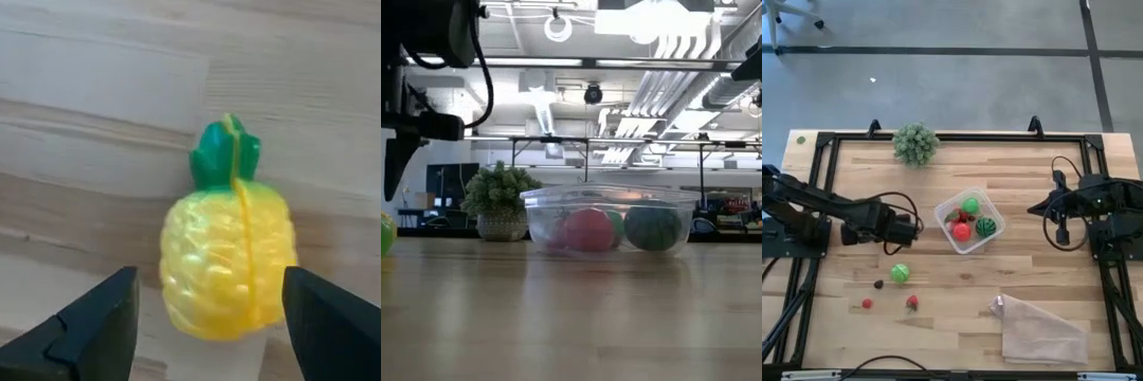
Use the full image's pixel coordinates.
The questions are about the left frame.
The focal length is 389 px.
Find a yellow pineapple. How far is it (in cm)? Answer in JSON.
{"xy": [229, 260], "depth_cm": 12.1}
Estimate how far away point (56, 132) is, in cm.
16.4
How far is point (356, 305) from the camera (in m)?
0.080
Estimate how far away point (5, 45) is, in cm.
16.3
